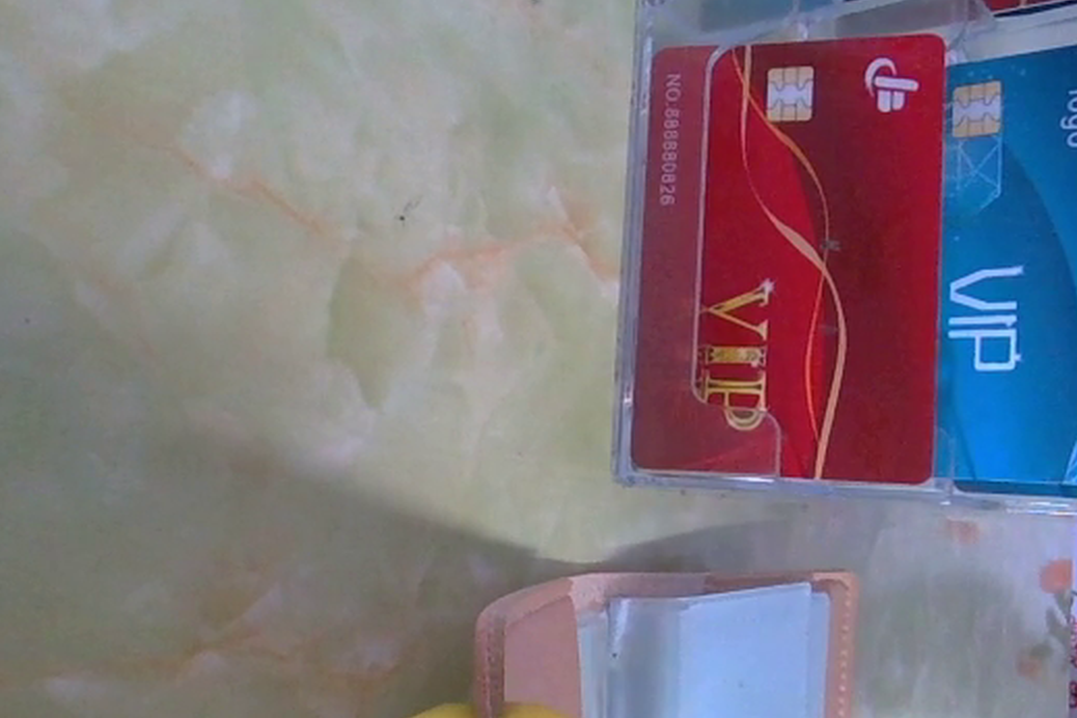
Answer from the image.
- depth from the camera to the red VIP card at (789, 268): 15 cm
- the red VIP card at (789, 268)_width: 5 cm
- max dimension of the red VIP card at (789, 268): 8 cm
